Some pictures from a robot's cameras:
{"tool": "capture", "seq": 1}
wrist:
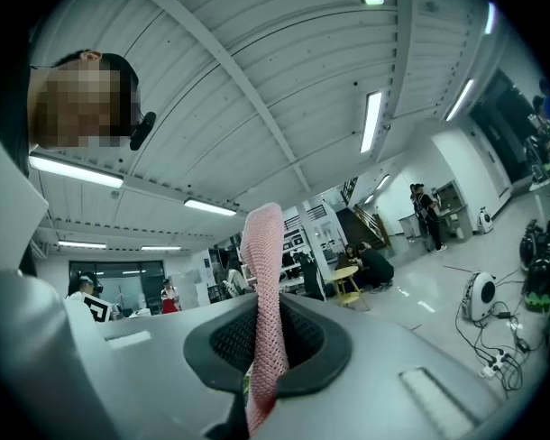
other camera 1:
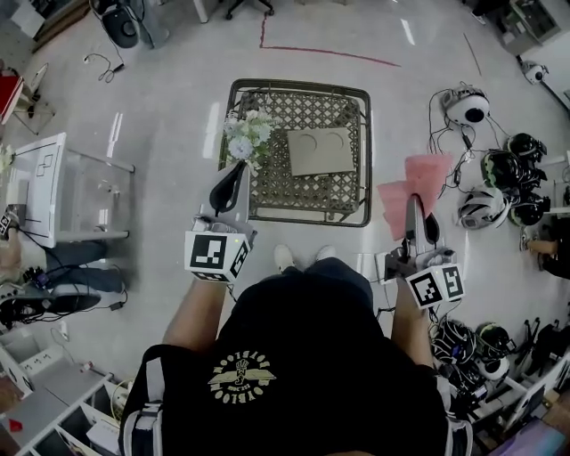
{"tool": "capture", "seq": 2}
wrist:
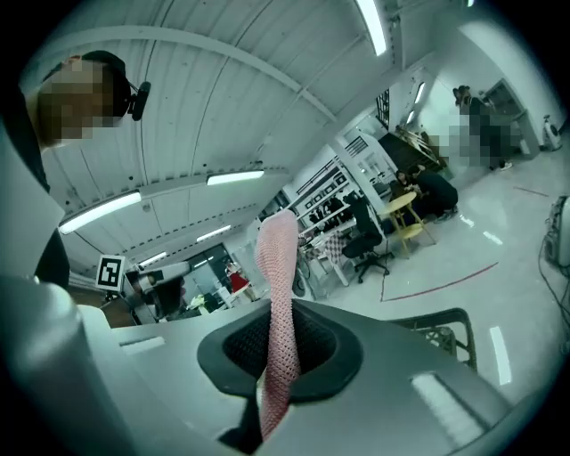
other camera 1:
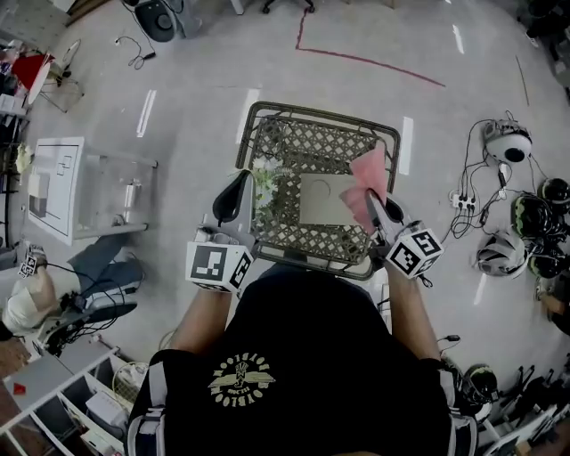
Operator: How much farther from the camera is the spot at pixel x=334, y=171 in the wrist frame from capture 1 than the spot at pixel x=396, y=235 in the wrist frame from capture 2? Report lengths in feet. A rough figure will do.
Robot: 4 ft
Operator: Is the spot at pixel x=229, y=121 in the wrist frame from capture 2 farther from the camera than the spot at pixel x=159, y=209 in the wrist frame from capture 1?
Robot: No
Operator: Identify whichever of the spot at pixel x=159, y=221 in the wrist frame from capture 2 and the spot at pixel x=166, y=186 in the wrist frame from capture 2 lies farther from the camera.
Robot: The spot at pixel x=159, y=221 in the wrist frame from capture 2
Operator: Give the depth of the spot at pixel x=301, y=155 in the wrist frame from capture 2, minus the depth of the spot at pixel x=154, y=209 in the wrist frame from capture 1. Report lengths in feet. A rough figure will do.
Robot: 4 ft
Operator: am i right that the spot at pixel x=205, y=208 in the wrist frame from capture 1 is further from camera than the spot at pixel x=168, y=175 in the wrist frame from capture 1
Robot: Yes
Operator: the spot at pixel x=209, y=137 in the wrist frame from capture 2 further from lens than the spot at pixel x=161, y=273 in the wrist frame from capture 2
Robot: Yes
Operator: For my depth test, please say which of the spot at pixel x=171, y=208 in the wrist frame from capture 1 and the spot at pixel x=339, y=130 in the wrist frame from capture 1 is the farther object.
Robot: The spot at pixel x=171, y=208 in the wrist frame from capture 1
